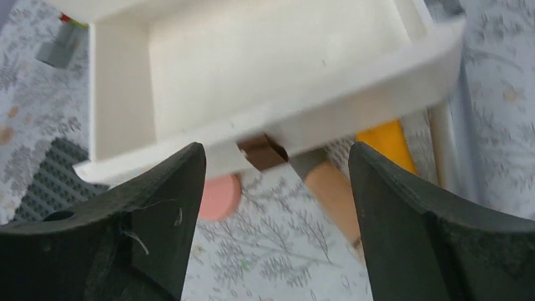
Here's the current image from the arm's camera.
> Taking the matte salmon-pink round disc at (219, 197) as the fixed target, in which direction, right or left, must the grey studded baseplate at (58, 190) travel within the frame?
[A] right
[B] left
A
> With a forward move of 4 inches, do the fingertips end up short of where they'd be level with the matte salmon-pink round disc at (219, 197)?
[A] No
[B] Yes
A
